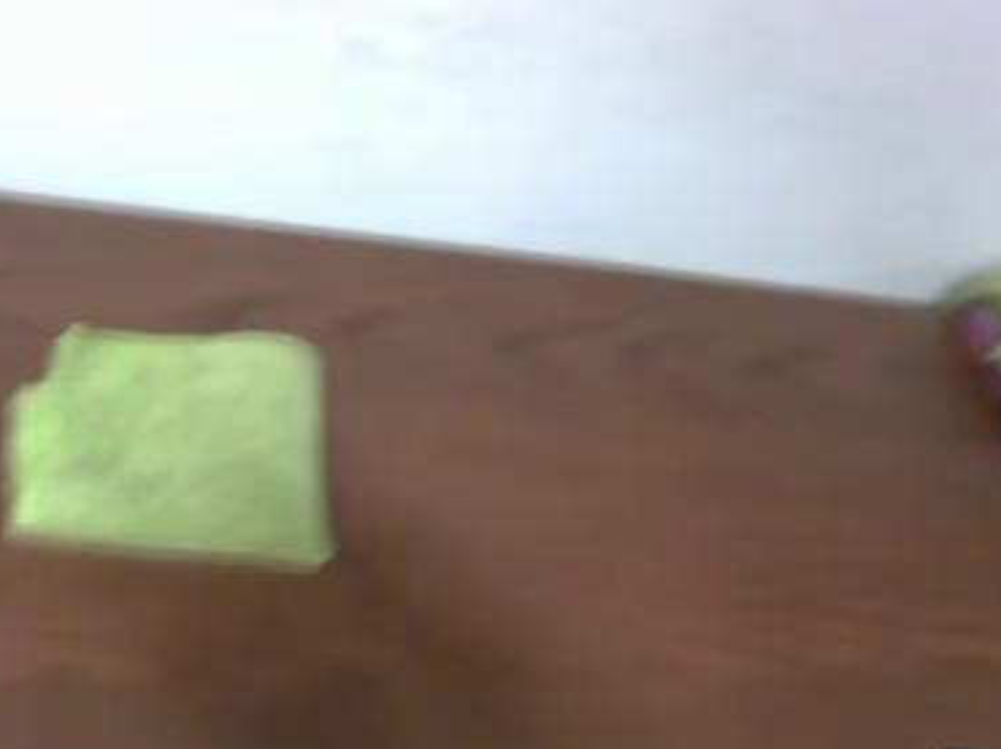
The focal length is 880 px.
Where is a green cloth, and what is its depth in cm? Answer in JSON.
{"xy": [163, 461], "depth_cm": 44.1}
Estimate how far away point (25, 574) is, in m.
0.43
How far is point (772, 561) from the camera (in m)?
0.56
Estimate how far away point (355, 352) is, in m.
0.58
